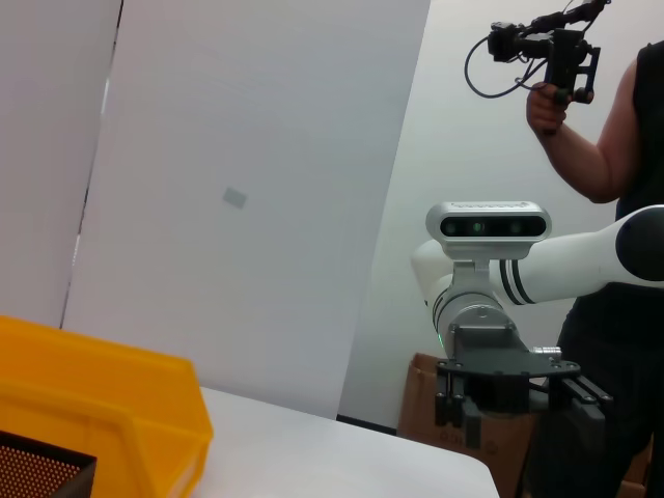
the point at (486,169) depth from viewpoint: 275.9 cm
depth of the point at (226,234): 88.5 cm
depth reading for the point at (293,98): 87.0 cm
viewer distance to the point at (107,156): 87.5 cm
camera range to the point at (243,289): 89.0 cm
